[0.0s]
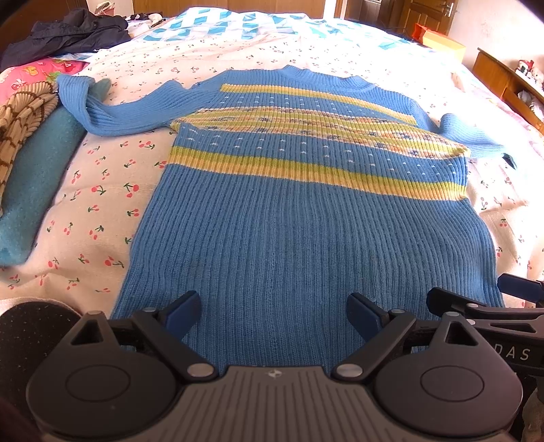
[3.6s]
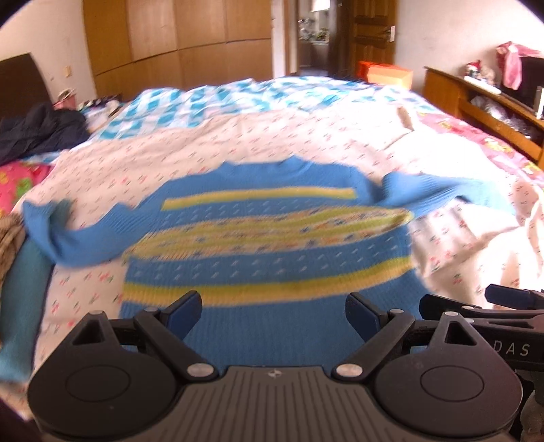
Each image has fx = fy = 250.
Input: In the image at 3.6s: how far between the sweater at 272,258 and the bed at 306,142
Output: about 32.0 cm
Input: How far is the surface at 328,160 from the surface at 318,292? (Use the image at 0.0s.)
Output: about 12.8 cm
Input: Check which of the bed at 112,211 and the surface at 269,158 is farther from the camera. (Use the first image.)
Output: the surface at 269,158
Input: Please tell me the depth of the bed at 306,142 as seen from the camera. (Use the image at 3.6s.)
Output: about 49.6 cm
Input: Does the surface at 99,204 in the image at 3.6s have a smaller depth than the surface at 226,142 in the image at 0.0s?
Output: no
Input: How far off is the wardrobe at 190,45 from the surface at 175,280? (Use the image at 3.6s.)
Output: about 222.1 cm
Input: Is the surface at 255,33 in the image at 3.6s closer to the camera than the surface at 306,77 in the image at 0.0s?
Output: no
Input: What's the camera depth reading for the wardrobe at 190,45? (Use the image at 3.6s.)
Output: about 159.8 cm
